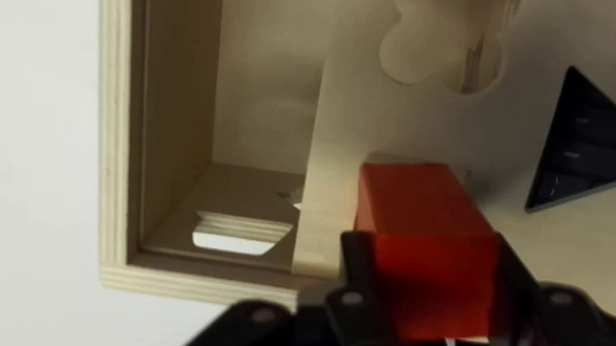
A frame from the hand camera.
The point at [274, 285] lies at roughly 21.4 cm from the camera.
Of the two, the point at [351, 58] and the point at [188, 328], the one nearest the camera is the point at [351, 58].
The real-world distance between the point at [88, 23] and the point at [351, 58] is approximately 18.4 cm.
